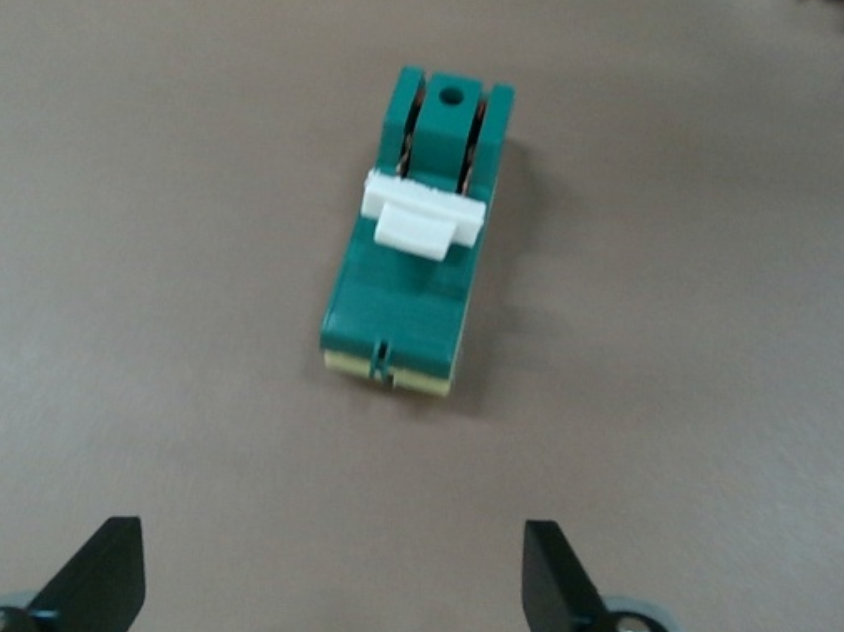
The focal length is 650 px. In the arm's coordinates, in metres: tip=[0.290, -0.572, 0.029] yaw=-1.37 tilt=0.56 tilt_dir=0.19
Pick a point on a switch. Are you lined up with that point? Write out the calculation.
Switch: at (412, 264)
Where the gripper would land: (341, 571)
Gap right in the image ≈ 0.025 m
Gap up in the image ≈ 0.091 m
Image right, in the arm's axes = (cos(yaw), sin(yaw)) = (cos(-1.37), sin(-1.37)) = (0.199, -0.980)
Image up, in the arm's axes = (-sin(yaw), cos(yaw)) = (0.980, 0.199)
Move = gap right × image right + gap up × image up = 0.025 × (0.199, -0.980) + 0.091 × (0.980, 0.199) = (0.094, -0.006) m
Goal = tip + move = (0.290, -0.572) + (0.094, -0.006) = (0.384, -0.578) m
Length of the move = √(0.094² + (-0.006)²) = 0.094 m
Lined up (within 0.02 m)? 0.094 ≥ 0.02, so no
